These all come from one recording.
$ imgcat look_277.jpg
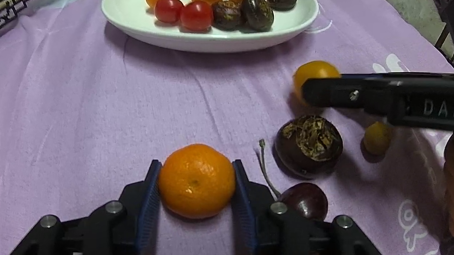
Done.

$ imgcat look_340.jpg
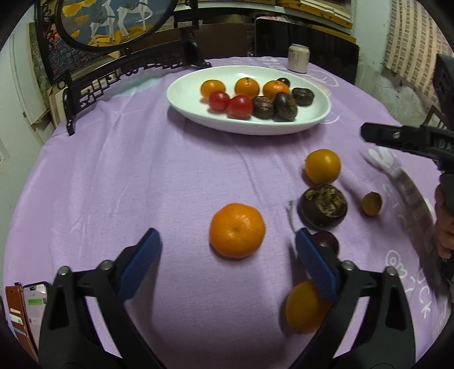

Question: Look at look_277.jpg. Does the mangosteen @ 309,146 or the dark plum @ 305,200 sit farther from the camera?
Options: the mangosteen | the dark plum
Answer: the mangosteen

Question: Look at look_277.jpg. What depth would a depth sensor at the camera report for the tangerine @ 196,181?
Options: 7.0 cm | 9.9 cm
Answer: 9.9 cm

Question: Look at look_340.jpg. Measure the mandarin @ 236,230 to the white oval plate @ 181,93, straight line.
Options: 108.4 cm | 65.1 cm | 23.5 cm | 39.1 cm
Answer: 23.5 cm

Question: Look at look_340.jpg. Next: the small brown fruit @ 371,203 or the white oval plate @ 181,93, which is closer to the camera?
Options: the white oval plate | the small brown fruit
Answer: the small brown fruit

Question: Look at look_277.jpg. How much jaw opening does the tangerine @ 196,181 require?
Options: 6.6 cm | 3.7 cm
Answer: 3.7 cm

